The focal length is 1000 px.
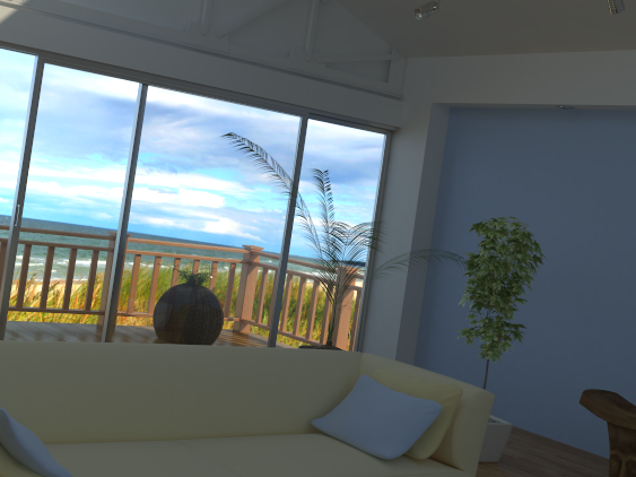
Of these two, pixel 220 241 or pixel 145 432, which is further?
pixel 220 241

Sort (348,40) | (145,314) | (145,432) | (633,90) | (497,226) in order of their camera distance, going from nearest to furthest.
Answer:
(145,432) → (497,226) → (633,90) → (145,314) → (348,40)

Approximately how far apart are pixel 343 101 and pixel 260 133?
0.74 m

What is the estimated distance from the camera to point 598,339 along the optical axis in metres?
6.42

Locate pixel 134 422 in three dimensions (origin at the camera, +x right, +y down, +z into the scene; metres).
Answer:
(-0.70, 0.70, 3.91)

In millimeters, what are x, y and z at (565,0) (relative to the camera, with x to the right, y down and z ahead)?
(1496, -1437, 5958)

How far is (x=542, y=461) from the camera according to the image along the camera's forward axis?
5958 millimetres

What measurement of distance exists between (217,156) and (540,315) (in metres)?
2.46

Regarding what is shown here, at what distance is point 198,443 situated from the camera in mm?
3937

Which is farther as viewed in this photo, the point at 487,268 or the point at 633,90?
the point at 633,90

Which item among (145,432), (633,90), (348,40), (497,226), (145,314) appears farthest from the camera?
(348,40)

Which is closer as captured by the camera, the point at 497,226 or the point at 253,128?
the point at 497,226

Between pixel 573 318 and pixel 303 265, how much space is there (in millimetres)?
2048

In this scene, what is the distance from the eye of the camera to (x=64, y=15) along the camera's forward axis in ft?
20.0

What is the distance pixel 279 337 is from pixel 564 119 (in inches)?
102

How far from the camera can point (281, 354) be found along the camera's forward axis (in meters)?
4.50

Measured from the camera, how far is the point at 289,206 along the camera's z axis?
24.0 feet

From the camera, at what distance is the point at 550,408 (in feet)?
21.9

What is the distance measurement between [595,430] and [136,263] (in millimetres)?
3152

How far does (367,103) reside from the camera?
756 cm

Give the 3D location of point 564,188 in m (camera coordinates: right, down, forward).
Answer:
(1.67, -0.34, 6.74)

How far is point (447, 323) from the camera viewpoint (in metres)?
7.49

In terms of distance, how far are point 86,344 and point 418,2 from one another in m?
3.86
